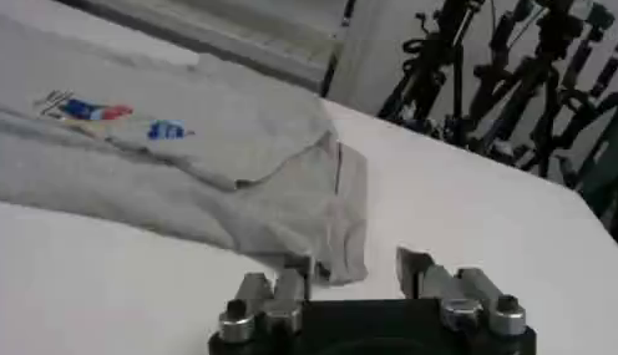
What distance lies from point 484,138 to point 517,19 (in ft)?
1.03

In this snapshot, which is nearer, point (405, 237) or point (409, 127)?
point (405, 237)

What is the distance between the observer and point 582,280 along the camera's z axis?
399mm

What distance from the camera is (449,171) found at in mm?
543

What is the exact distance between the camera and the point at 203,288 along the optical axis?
10.75 inches

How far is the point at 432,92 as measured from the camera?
984 millimetres

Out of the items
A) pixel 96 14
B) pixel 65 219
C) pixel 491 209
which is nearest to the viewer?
pixel 65 219

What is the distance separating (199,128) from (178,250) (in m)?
0.18

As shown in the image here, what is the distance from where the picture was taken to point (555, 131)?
1.24m

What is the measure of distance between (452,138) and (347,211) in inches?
32.75

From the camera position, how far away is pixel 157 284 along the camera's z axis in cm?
26.7

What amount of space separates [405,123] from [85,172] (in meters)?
0.86

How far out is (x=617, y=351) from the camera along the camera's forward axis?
32.0cm

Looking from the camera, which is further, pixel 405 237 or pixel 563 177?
pixel 563 177

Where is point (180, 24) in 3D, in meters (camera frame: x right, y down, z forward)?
(-0.315, -0.377, 1.047)

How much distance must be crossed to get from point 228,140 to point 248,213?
0.412ft

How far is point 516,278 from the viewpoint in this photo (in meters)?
0.37

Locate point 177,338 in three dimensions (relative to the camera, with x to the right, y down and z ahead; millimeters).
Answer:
(-73, 90, 239)

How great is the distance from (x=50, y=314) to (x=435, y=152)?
492 mm

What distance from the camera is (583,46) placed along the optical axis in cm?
106.7

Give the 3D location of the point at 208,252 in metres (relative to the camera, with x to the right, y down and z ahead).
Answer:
(-0.071, 0.053, 0.302)

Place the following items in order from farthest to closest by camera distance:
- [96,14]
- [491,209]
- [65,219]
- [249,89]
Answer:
[96,14], [249,89], [491,209], [65,219]
